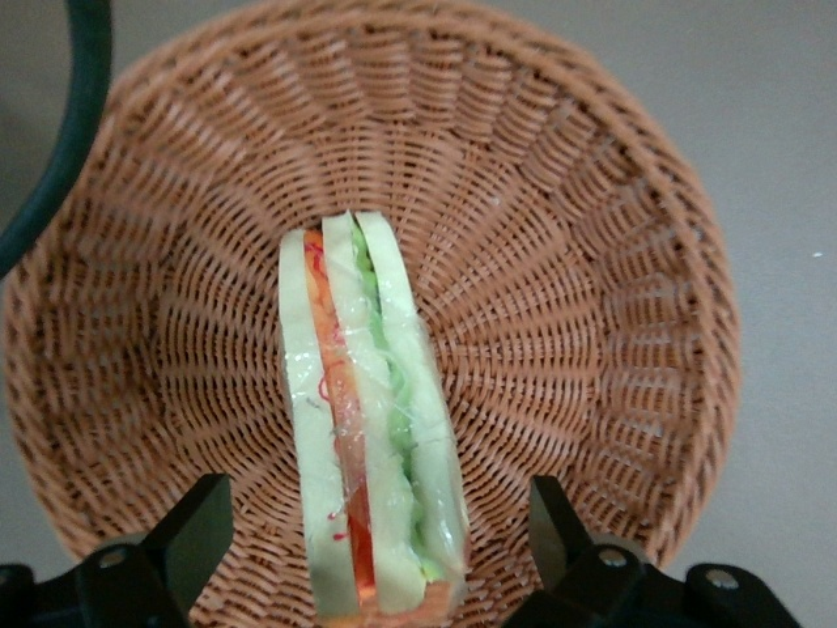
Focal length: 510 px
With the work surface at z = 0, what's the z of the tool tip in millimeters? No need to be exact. 96 mm
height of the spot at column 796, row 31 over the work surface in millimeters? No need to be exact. 0 mm
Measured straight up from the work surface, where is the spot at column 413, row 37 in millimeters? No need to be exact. 51 mm
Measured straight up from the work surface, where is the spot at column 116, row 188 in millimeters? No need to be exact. 44 mm
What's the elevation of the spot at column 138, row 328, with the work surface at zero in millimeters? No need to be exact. 16 mm
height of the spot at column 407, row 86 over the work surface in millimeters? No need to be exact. 30 mm
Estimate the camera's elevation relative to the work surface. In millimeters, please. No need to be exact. 251 mm
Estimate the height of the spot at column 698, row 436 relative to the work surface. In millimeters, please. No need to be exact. 60 mm
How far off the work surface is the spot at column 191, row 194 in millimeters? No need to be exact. 19 mm
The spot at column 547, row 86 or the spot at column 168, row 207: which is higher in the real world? The spot at column 547, row 86
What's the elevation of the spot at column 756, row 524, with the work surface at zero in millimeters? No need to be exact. 0 mm
